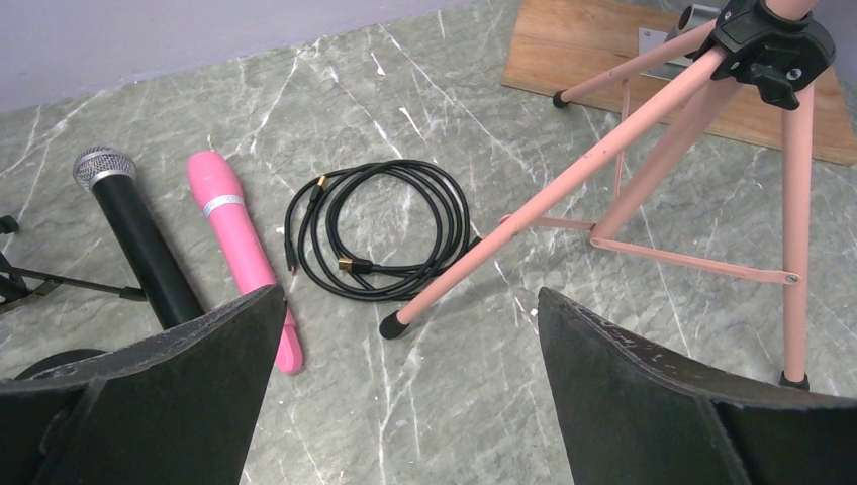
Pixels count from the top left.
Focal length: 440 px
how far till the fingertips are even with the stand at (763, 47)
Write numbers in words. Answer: One hundred thirty millimetres
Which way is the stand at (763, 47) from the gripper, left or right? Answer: Right
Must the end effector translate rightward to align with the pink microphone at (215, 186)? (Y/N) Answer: N
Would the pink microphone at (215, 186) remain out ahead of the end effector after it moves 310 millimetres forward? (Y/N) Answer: N
